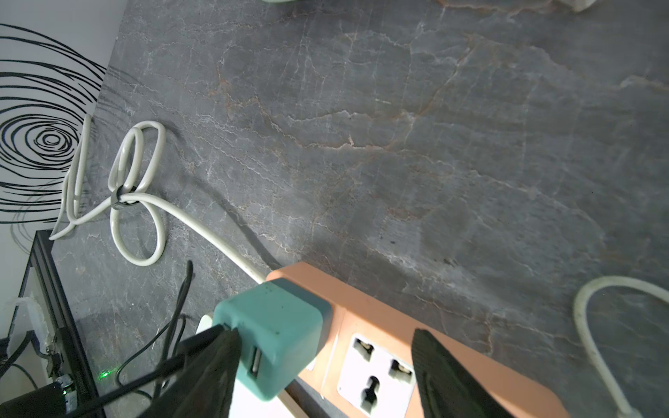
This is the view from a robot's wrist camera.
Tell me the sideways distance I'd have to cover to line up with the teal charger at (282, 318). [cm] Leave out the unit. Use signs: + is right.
-2.0

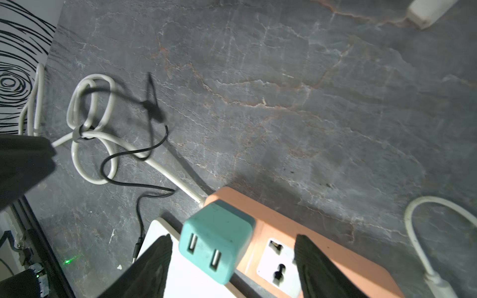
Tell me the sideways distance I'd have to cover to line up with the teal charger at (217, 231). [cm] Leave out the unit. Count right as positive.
-1.2

